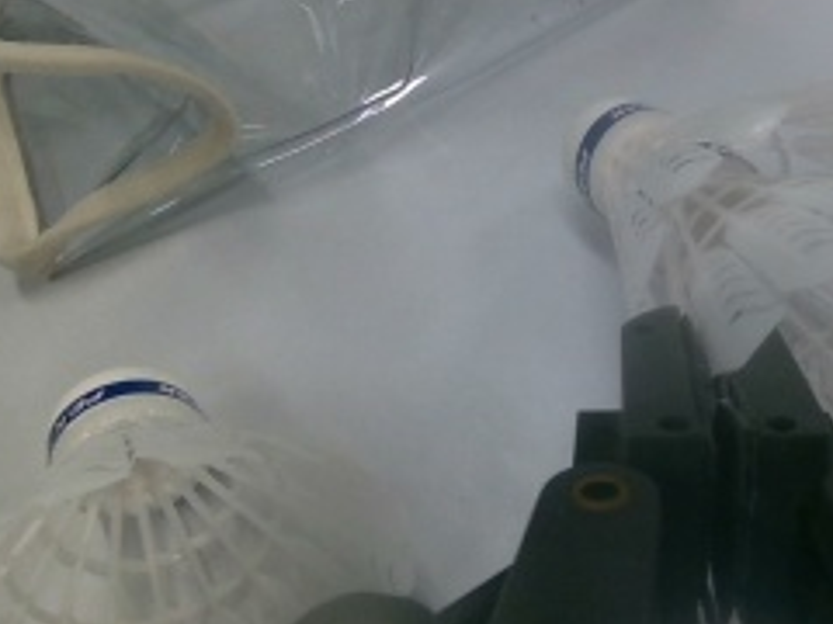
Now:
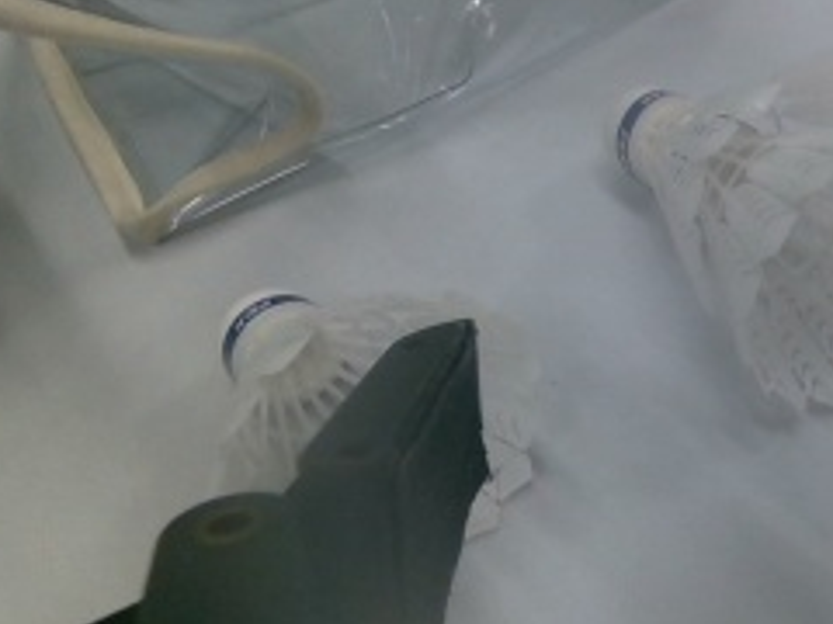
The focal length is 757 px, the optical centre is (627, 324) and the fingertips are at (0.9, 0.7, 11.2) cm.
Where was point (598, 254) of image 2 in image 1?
[544, 314]
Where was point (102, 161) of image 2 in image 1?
[2, 175]
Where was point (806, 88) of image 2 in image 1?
[825, 115]
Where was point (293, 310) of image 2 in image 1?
[133, 406]
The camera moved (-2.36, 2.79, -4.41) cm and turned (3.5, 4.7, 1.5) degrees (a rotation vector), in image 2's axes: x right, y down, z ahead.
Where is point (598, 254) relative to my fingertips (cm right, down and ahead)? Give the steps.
Same point in image 1: (544, 314)
Lens distortion: small
With the camera's turn undone = (544, 314) rotated by (-3.5, -4.7, -1.5) degrees = (481, 363)
Parallax in x = 481 - 598 = -117 px
Pixels from centre = 481 - 627 = -146 px
Depth = (focal length * move right - pixels from centre * move ahead) / parallax = (757 * (-2.36) - (-146) * (-4.41)) / (-117) = (-1786.52 - 643.86) / (-117) = -2430.38 / (-117) = 20.8 cm
Right of the camera = (x - centre x) * depth / focal length = (598 - 627) * 20.8 / 757 = -0.8 cm
Down from the camera = (y - centre y) * depth / focal length = (254 - 324) * 20.8 / 757 = -1.9 cm
From the fingertips = (right, down, depth) - fingertips = (-0.8, -1.9, 20.8) - (0.9, 0.7, 11.2) = (-1.7, -2.6, 9.6) cm
Would closing now pinch that exact spot? no
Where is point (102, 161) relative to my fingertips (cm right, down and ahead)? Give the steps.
Same point in image 1: (2, 175)
Lens distortion: small
With the camera's turn undone = (2, 175) rotated by (-3.5, -4.7, -1.5) degrees = (-107, 231)
Parallax in x = -107 - 102 = -209 px
Pixels from centre = -107 - 627 = -734 px
Depth = (focal length * move right - pixels from centre * move ahead) / parallax = (757 * (-2.36) - (-734) * (-4.41)) / (-209) = (-1786.52 - 3236.94) / (-209) = -5023.46 / (-209) = 24.0 cm
Right of the camera: about -16.8 cm
Down from the camera: about -5.3 cm
From the fingertips = (right, down, depth) - fingertips = (-16.8, -5.3, 24.0) - (0.9, 0.7, 11.2) = (-17.7, -6.0, 12.8) cm
Would closing now pinch that exact spot? no
